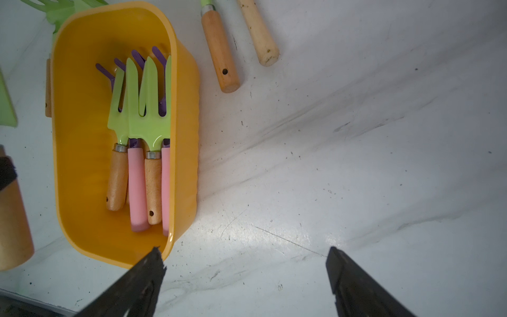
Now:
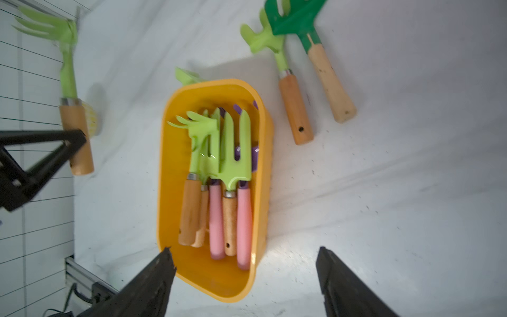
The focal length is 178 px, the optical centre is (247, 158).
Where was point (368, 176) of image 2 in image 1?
[292, 122]
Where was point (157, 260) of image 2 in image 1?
on the gripper
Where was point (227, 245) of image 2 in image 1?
[151, 213]
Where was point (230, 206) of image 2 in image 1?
[154, 168]
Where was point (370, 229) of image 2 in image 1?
[294, 174]
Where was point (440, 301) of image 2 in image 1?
[349, 229]
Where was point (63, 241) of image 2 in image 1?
out of view
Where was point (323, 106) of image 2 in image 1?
[249, 50]
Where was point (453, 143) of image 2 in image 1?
[360, 83]
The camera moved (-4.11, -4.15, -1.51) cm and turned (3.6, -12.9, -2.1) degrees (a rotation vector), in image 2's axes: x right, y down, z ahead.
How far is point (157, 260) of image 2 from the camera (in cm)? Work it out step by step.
Match in image 1: it moves with the camera, so can't triangulate
Estimated depth ~ 8.2 cm
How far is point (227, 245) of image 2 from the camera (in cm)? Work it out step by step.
Match in image 1: (151, 213)
Lens distortion: small, but non-square pixels can throw off triangulation
Estimated depth ~ 26.1 cm
